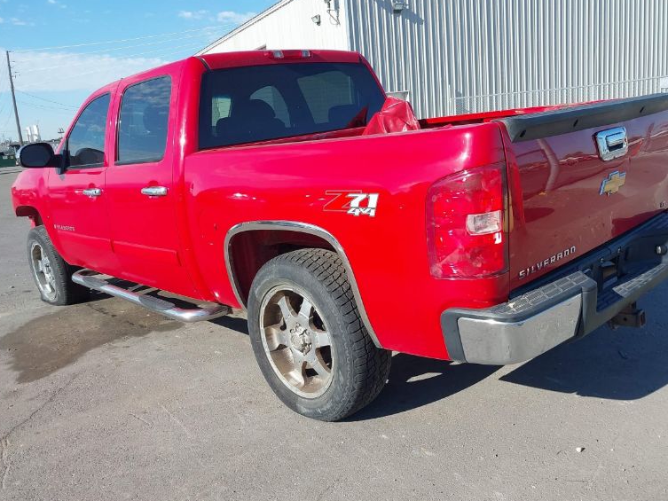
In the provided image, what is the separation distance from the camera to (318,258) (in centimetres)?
310

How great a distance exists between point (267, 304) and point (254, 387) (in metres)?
0.72

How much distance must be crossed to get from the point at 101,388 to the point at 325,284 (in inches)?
76.5

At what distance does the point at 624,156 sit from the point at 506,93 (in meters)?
17.1

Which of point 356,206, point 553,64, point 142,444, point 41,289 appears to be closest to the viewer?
point 356,206

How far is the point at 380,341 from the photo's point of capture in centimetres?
292

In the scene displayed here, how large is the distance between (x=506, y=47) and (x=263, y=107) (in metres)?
16.7

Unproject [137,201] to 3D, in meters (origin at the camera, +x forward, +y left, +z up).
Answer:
(4.08, 1.27, 0.32)

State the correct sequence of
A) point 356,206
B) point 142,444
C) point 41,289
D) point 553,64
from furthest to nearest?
point 553,64
point 41,289
point 142,444
point 356,206

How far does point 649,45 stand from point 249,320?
918 inches

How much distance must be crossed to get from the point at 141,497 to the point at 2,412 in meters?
1.54

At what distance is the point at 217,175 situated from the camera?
3431 millimetres

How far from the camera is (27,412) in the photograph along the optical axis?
3801 mm

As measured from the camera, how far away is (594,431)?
9.79 ft

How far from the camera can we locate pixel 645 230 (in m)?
3.42

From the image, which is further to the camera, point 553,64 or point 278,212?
point 553,64

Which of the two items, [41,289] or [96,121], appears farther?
[41,289]

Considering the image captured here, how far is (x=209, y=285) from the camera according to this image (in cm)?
389

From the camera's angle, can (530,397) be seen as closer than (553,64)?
Yes

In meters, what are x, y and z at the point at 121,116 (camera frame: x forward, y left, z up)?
(4.43, 1.50, 0.95)

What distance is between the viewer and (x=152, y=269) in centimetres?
428

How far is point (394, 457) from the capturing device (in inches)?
115

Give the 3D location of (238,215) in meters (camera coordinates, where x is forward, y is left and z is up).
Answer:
(3.35, 0.51, 0.19)
